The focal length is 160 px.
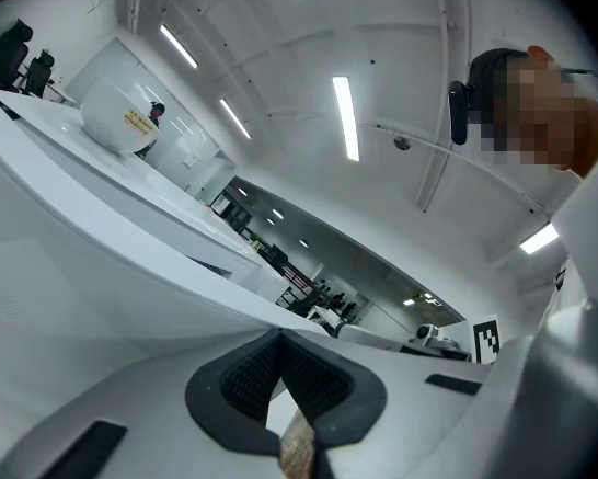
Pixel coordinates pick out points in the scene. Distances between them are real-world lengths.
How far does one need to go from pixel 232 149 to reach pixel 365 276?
19.112 ft

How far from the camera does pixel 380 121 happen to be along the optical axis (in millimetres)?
2323

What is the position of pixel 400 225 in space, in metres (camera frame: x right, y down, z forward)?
(1.947, -0.287, 2.983)

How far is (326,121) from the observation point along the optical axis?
2945 millimetres

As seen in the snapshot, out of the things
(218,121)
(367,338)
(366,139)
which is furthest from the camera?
(218,121)

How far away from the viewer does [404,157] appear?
2.442 metres

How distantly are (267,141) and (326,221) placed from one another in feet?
11.245

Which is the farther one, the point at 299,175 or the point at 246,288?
the point at 299,175

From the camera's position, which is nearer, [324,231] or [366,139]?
[366,139]

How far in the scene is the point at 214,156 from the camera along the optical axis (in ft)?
14.939

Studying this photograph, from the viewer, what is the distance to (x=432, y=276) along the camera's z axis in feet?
8.439

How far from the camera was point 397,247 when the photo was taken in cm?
291.6

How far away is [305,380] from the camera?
0.073 meters

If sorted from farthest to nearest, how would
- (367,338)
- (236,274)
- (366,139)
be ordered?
(366,139) > (236,274) > (367,338)

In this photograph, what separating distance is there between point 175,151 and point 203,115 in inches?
51.93

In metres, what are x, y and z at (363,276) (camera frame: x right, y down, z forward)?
(1.937, 1.098, 4.798)

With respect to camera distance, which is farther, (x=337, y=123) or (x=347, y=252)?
(x=347, y=252)

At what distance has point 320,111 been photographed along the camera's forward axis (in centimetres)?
291.2

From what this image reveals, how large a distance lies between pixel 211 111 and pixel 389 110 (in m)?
4.605

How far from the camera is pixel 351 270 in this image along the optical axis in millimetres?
4841

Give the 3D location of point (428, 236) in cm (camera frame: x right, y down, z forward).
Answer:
(243.6, -8.8, 274.9)

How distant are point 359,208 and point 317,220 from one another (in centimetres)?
95.0

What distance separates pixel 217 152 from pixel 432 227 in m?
5.951
